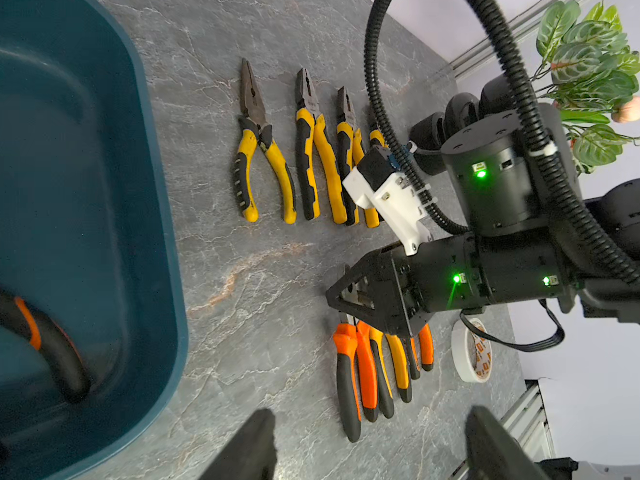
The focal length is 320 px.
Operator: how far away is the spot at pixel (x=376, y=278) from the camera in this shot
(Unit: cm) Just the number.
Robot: 24.5
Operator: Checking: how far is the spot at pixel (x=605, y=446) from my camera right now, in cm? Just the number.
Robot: 55.1
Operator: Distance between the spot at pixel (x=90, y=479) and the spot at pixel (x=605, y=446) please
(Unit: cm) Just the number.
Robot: 79.5
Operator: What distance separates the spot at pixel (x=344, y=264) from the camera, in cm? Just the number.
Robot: 37.7
